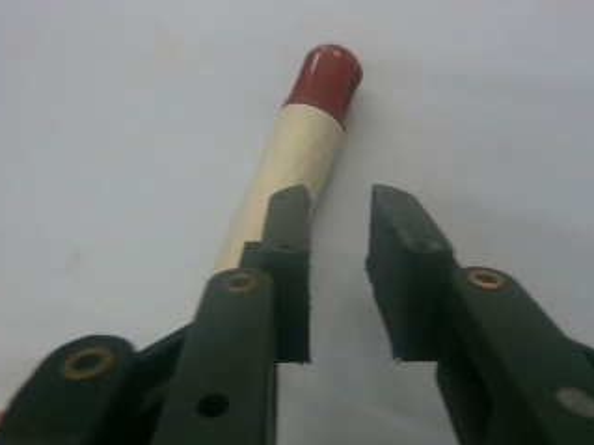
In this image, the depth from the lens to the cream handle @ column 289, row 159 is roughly 4.5 inches.
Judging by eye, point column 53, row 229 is 6.1 inches from the camera.
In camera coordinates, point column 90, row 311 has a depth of 5.5 inches.
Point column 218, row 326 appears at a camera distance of 2.5 inches.
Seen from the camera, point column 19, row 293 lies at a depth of 5.8 inches.
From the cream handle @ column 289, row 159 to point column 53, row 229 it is 4.0 inches.
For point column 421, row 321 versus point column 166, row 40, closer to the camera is point column 421, row 321.
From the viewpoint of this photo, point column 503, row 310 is 2.5 inches away.
